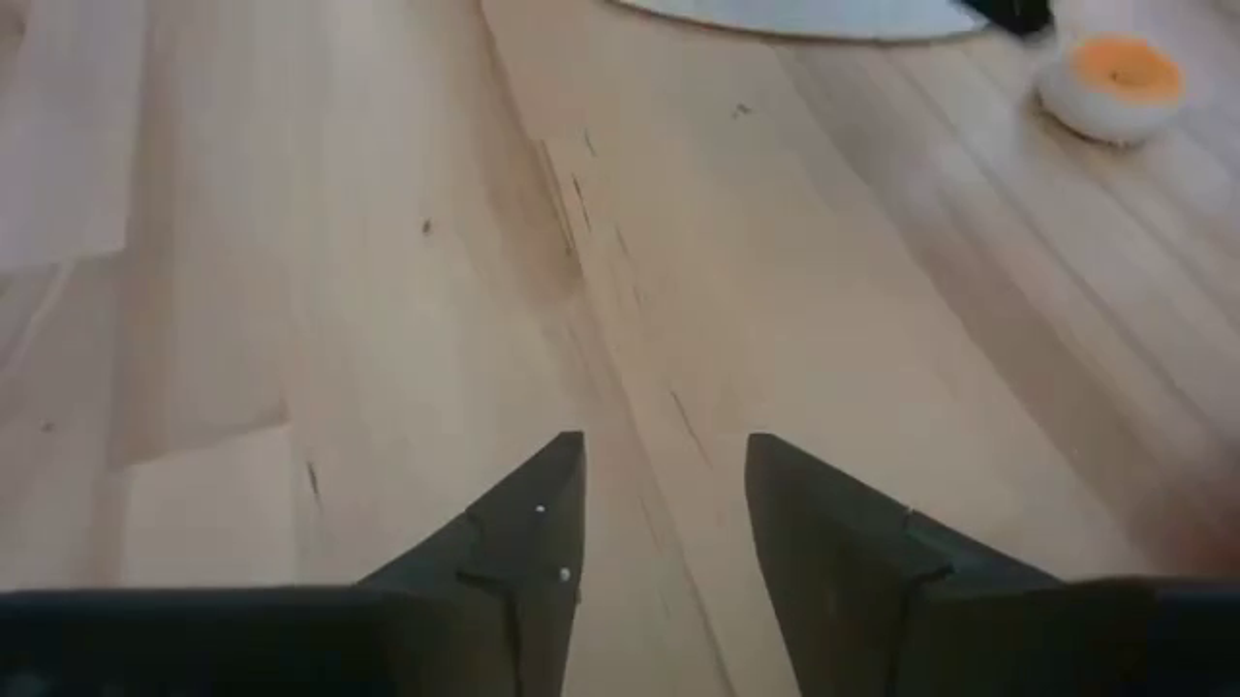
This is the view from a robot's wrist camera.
Q1. distance from camera to the white-frosted orange toy donut at (1113, 84) in m? Reply in plain English.
A1. The estimated depth of the white-frosted orange toy donut at (1113, 84) from the camera is 0.237 metres.

Q2. How wide must the gripper open to fit around the white-frosted orange toy donut at (1113, 84) in m? Reply in plain English.
A2. In reality, the white-frosted orange toy donut at (1113, 84) is 0.044 metres wide.

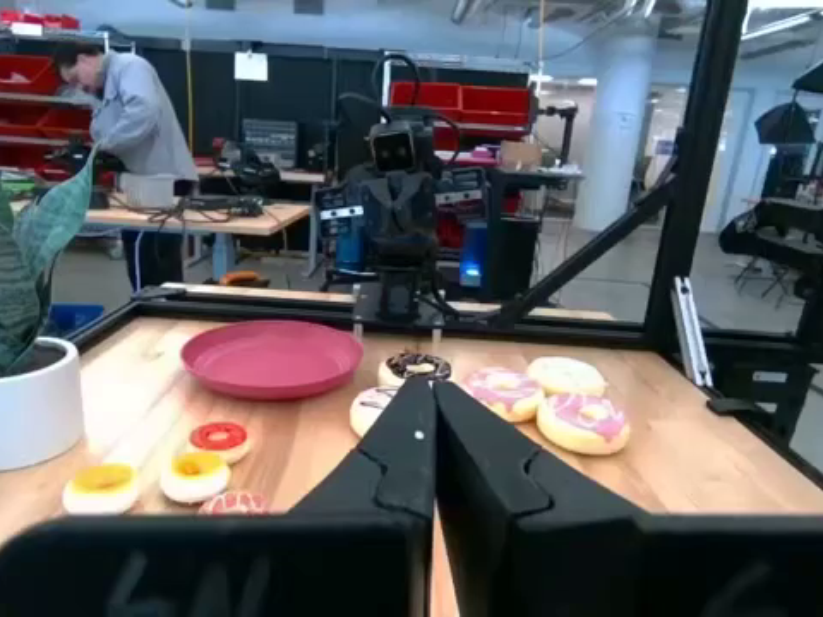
Q3. distance from camera to the donut at (580, 420) in m? Reply in plain English.
A3. The estimated depth of the donut at (580, 420) from the camera is 0.493 metres.

Q4. How wide must the gripper open to fit around the donut at (580, 420) in m? Reply in plain English.
A4. In reality, the donut at (580, 420) is 0.079 metres wide.

